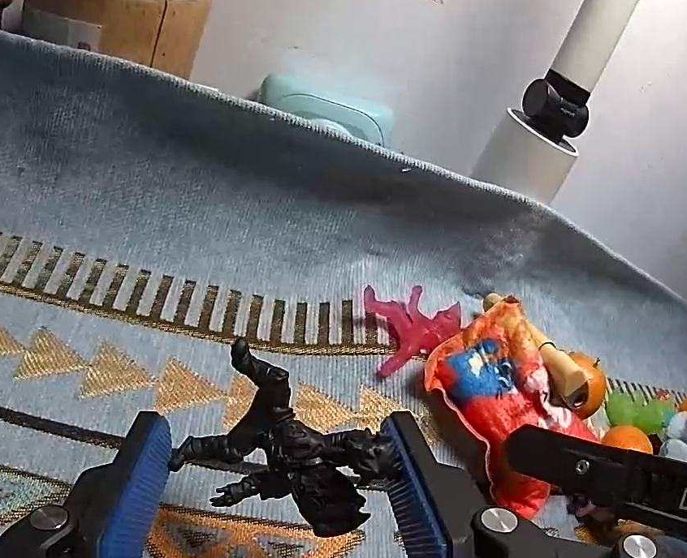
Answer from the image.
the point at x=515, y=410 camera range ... 19cm.
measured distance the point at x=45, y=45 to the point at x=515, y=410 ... 25cm.
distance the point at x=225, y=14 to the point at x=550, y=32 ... 20cm.
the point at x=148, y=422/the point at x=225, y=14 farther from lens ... The point at x=225, y=14.
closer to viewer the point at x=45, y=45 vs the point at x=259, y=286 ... The point at x=45, y=45.
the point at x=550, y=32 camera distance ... 28cm.
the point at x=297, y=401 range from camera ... 20cm.
